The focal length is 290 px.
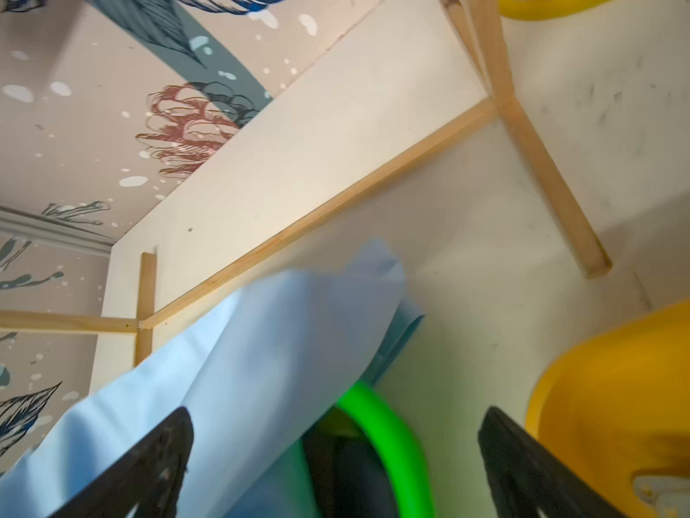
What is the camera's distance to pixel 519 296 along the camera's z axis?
0.672ft

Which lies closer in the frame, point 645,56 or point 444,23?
point 645,56

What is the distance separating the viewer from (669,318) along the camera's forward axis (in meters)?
0.12

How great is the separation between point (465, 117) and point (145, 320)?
55.2 cm

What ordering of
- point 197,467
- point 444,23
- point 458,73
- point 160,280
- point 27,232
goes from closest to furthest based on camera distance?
point 197,467 < point 458,73 < point 444,23 < point 160,280 < point 27,232

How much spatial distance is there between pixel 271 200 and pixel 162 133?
305mm

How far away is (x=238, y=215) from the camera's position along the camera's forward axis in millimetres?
425

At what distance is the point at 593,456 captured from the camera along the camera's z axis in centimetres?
16.5

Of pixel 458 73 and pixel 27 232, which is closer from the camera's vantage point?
pixel 458 73

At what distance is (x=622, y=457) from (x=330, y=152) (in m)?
0.33

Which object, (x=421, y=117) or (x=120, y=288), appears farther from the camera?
(x=120, y=288)

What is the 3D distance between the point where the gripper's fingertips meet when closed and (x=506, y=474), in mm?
50

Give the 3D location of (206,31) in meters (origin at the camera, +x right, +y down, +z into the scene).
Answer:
(-0.194, -0.296, 0.394)

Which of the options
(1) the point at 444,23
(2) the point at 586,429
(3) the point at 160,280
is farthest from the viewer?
(3) the point at 160,280

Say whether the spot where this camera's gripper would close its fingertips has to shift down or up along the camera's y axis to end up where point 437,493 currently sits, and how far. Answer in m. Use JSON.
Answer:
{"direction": "down", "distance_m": 0.102}

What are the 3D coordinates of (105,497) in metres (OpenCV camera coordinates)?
(-0.051, 0.047, 0.060)

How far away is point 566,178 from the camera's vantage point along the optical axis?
204 millimetres

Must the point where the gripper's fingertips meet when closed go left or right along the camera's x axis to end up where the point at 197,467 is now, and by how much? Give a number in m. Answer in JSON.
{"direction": "left", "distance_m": 0.073}

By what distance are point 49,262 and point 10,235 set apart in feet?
0.28

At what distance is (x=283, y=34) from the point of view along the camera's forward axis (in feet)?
1.34

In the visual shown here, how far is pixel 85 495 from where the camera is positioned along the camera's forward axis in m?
0.06

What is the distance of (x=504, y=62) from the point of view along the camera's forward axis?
18.6cm

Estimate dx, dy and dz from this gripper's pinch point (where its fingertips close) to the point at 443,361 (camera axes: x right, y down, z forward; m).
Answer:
(0.077, 0.022, 0.126)

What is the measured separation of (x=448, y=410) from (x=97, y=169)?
0.73 metres

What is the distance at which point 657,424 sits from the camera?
0.511 ft

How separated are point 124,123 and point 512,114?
1.943ft

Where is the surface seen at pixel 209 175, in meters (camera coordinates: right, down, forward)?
(-0.241, -0.139, 0.505)
